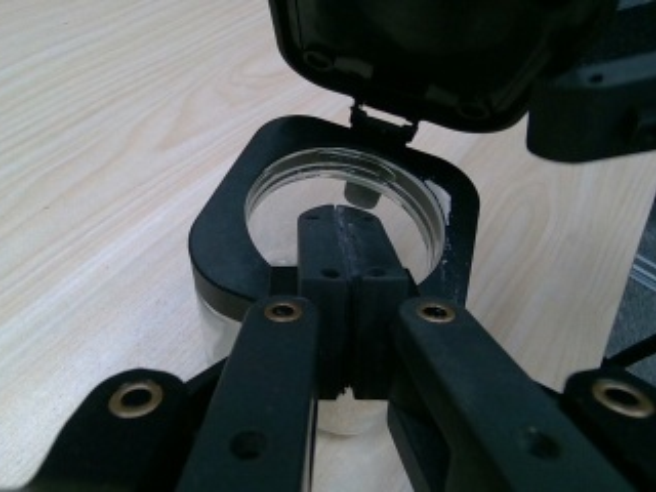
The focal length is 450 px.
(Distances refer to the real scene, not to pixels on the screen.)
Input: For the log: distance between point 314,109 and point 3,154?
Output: Measured point to point, point 314,109 and point 3,154 are 7 inches apart.
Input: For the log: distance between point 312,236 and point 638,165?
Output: Measured point to point, point 312,236 and point 638,165 are 12 inches apart.
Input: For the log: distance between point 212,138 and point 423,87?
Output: Measured point to point, point 212,138 and point 423,87 are 6 inches apart.
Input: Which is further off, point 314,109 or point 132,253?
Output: Out of point 314,109 and point 132,253, the one further from the camera is point 314,109.
